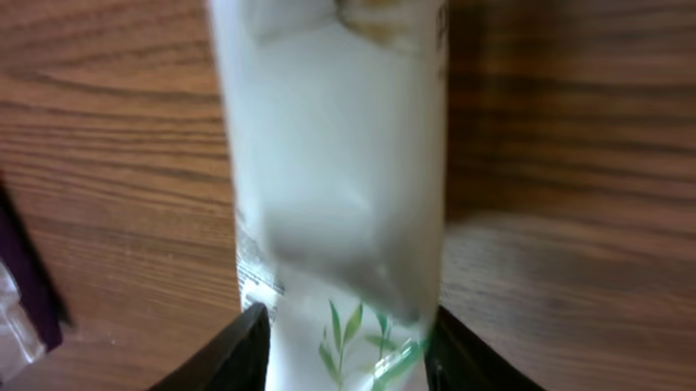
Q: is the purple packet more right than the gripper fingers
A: nope
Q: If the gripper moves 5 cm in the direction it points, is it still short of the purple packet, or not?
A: yep
